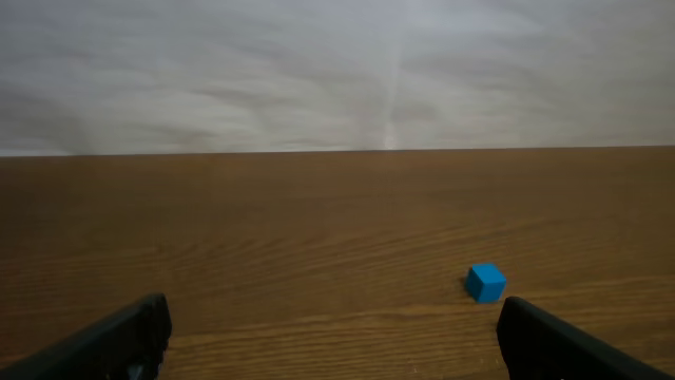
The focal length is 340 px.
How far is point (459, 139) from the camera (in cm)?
71.0
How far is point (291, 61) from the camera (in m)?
0.568
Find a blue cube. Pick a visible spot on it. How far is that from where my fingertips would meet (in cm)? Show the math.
Where the fingertips would meet: at (330, 317), depth ≈ 9.6 cm
Blue cube: at (486, 280), depth ≈ 33.4 cm
Forward = object depth − fingertip depth = 33.4 − 9.6 = 23.8 cm
Right of the fingertips ≈ 15.4 cm
Down from the fingertips ≈ 5.2 cm
Straight-line distance = √(forward² + right² + down²) = √(23.8² + 15.4² + 5.2²) = 28.8 cm
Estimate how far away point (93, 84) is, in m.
0.524
